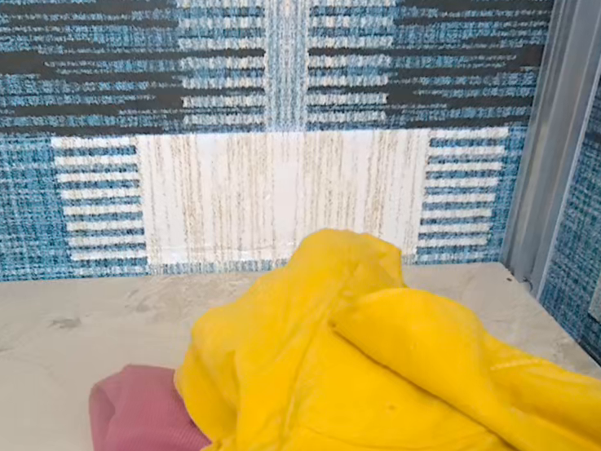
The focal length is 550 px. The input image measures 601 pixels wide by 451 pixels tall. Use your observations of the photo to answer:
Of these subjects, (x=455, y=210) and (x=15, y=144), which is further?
(x=455, y=210)

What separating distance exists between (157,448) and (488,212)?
392 mm

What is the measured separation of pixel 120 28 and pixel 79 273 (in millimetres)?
202

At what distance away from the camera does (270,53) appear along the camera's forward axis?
18.39 inches

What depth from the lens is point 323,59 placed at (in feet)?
1.556

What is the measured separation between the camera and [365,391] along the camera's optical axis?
188 mm

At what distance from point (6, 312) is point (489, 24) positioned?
440 millimetres

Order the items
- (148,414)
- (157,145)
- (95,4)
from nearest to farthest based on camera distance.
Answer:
(148,414) < (95,4) < (157,145)

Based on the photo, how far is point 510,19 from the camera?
484 mm

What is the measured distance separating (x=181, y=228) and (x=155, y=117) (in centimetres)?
9.4

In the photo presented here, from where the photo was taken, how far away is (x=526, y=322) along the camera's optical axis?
0.425 meters

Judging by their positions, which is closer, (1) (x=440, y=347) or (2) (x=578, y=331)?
(1) (x=440, y=347)

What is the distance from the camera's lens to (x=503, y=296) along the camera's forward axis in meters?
0.458

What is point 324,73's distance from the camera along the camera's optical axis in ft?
1.570

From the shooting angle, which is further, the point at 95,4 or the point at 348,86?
the point at 348,86

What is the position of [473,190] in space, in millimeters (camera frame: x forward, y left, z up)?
(531, -158, 26)

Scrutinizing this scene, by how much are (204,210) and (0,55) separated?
195 mm

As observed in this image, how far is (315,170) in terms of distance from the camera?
1.652 ft

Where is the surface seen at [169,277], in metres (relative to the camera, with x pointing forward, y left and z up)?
(0.465, 0.114, -0.044)

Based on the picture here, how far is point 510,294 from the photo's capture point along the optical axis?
462 millimetres

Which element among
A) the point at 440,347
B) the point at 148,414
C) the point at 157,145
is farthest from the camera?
the point at 157,145

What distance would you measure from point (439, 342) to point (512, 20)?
376 mm

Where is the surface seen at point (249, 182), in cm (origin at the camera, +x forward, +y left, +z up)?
(49.8, 4.7, 3.2)
